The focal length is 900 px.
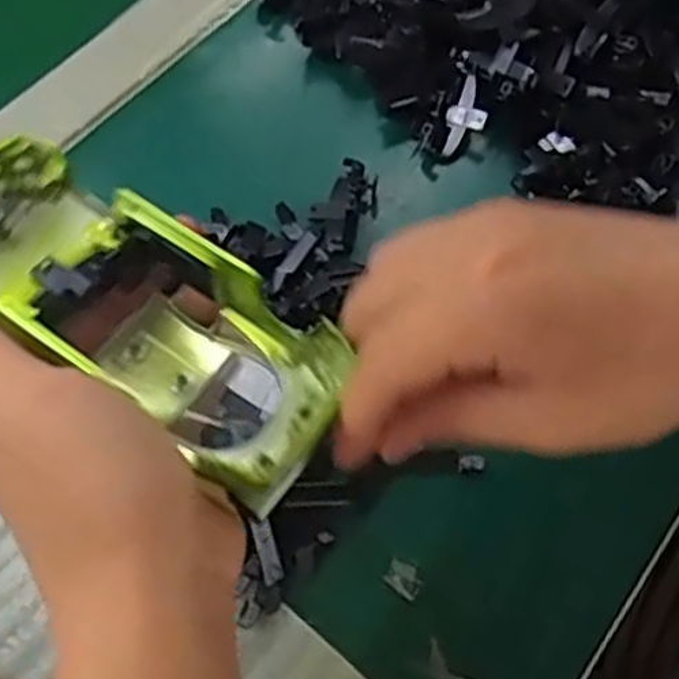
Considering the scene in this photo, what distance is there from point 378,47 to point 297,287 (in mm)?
126

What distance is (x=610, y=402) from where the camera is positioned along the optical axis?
23.0 centimetres

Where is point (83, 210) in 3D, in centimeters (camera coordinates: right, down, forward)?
(-8.1, -4.1, 28.7)

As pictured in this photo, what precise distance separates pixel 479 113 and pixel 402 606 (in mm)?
207

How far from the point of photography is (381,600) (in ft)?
1.04

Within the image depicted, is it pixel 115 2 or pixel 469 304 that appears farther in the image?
pixel 115 2

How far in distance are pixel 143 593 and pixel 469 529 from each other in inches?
5.49

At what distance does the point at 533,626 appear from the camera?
0.31m

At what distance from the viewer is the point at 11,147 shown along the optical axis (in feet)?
0.91

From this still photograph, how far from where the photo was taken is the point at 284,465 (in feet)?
0.84

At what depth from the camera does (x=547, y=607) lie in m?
0.31

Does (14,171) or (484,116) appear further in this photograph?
(484,116)

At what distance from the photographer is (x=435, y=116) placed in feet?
1.28

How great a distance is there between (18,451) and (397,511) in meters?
0.15

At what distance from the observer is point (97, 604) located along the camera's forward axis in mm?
216

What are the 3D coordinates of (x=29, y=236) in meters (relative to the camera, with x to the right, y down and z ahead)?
(-0.096, -0.032, 0.283)

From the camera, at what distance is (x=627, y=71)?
384 mm

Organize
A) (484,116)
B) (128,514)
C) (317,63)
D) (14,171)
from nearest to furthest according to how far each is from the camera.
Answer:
(128,514) → (14,171) → (484,116) → (317,63)

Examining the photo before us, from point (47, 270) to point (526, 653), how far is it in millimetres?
198

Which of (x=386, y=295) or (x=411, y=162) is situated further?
(x=411, y=162)

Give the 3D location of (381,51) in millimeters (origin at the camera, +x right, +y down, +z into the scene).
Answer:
(19, -134, 405)

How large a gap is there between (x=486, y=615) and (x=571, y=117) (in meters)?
0.21

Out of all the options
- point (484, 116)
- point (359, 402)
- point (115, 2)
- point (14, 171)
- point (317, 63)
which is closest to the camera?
point (359, 402)
